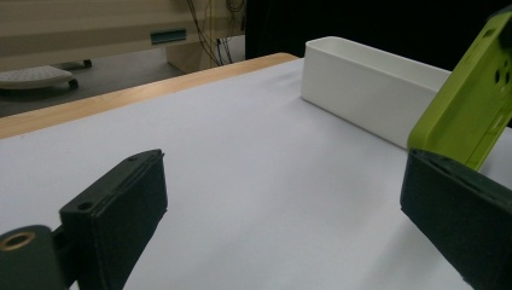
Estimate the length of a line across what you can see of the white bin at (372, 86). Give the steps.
Actual size ≈ 12.7 cm
Edge pixels: (348, 120), (381, 51)
Apparent size = √((381 − 348)² + (120 − 51)²) = 76 px
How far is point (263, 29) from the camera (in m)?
1.412
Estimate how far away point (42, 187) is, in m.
0.259
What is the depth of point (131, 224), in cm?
7.1
